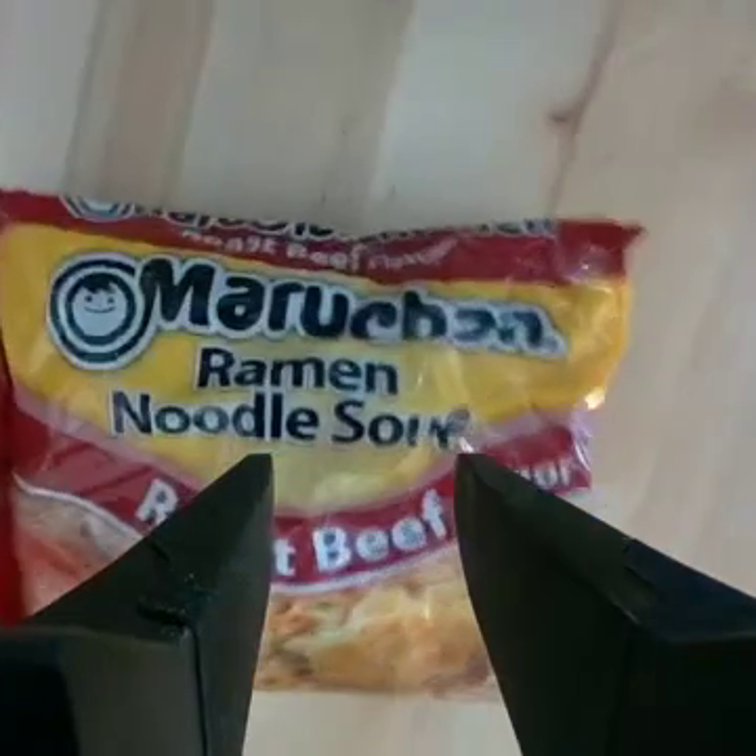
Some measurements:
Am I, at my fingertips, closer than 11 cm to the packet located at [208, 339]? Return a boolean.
true
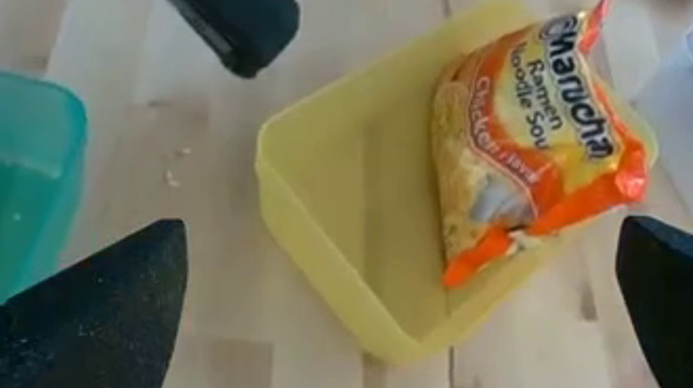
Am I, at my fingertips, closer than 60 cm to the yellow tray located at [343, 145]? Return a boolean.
true
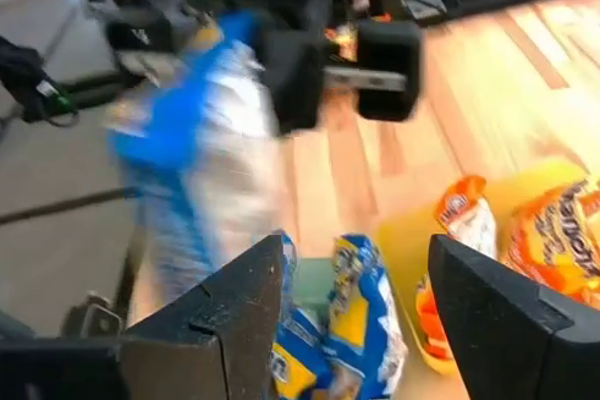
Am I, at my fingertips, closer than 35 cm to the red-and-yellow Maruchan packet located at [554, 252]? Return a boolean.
true
